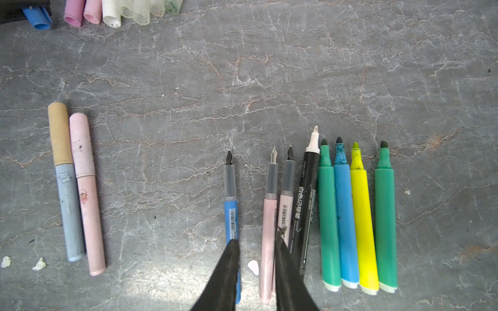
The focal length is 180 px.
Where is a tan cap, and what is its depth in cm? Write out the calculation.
Position in the image: (60, 135)
Edge pixels: (56, 102), (63, 164)
Span in pixels = sqrt((63 - 56)^2 + (164 - 102)^2) = 62 px
Physical span ≈ 5.7 cm
Depth = focal length * physical span / span in pixels = 180 * 5.7 / 62 = 16.5 cm
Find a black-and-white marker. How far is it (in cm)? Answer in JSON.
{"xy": [305, 199], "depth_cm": 15.5}
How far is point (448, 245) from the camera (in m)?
0.166
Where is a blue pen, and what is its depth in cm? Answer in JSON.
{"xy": [231, 188], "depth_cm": 16.2}
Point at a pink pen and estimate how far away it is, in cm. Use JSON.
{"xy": [271, 199], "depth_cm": 16.0}
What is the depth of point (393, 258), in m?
0.149
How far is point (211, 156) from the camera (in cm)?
17.4
